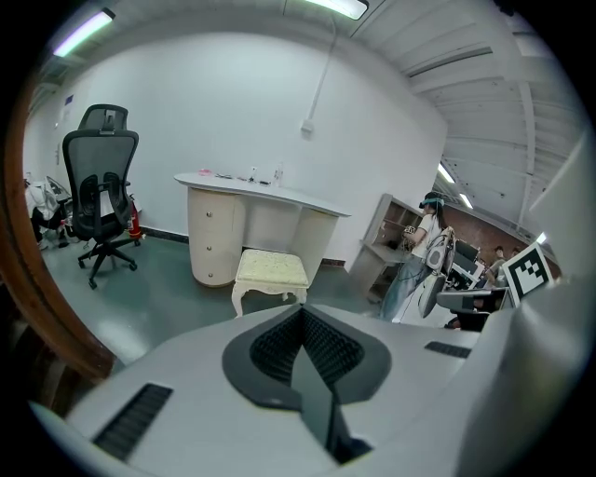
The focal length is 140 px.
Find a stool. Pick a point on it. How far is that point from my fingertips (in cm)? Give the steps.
Where the fingertips would meet: pixel (307, 301), depth ~ 11.0 cm
Stool: pixel (267, 272), depth ~ 63.7 cm
Ahead = object depth - fingertip depth = 63.7 - 11.0 = 52.7 cm
Right of the fingertips ~ -14.8 cm
Down from the fingertips ~ 11.1 cm
Distance = sqrt(ahead**2 + right**2 + down**2) = sqrt(52.7**2 + (-14.8)**2 + 11.1**2) = 55.9 cm
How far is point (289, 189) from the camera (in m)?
1.159
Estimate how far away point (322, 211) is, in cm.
78.8
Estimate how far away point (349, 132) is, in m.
1.054
